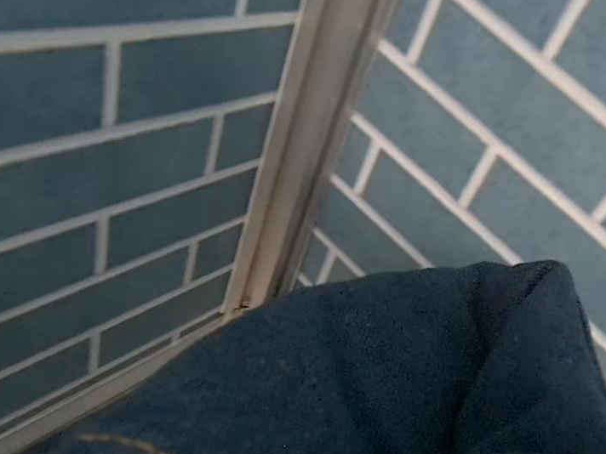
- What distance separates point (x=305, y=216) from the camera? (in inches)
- 15.7 in
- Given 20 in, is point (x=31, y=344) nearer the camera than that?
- yes
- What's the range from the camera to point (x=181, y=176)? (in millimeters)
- 344 mm
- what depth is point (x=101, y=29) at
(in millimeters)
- 262 mm
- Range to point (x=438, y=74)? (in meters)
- 0.307 m
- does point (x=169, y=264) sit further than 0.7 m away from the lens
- no
